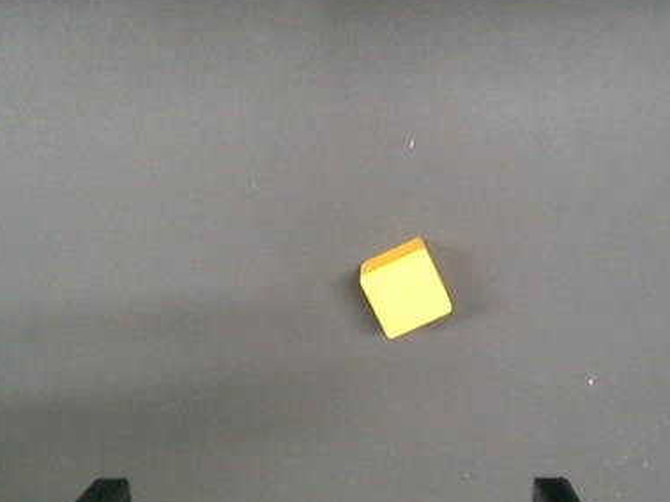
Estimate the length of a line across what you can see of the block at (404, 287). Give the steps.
Actual size ≈ 5.4 cm
Edges: (368, 305), (439, 272)
Apparent size = √((439 − 368)² + (305 − 272)²) = 78 px
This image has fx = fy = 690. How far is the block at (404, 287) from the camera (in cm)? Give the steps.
Distance from the camera = focal length × actual size ÷ apparent size = 690 × 5.4 ÷ 78 = 47.8 cm
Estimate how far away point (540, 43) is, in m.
0.490
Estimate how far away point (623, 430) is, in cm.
54.9
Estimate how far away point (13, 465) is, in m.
0.561
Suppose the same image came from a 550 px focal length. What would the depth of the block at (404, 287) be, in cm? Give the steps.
Distance from the camera = focal length × actual size ÷ apparent size = 550 × 5.4 ÷ 78 = 38.1 cm
